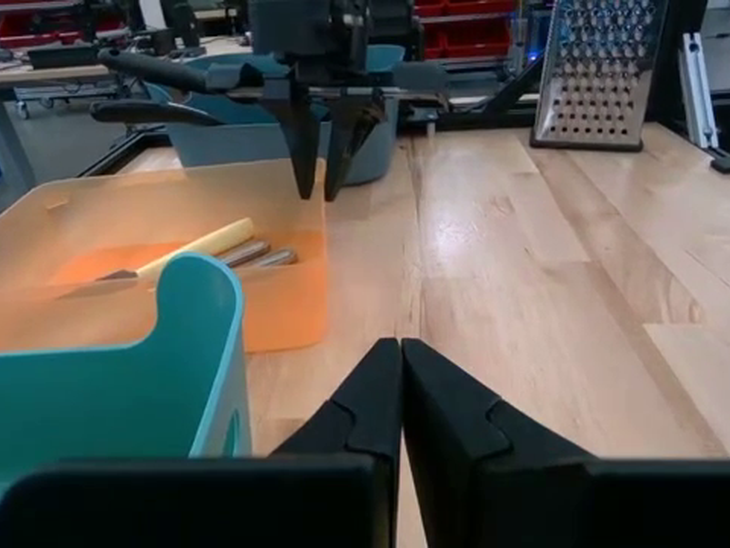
Based on this photo, what's the distance between the point at (428,209) and the point at (215,221)?
A. 790 mm
B. 209 mm
C. 406 mm
D. 1536 mm
B.

How much further from the camera does the point at (428,209) appear to be than the point at (130,391)?
A. 280 mm
B. 608 mm
A.

Depth check: is the point at (215,221) in front of the point at (606,99) from the camera's point of view?
A. Yes
B. No
A.

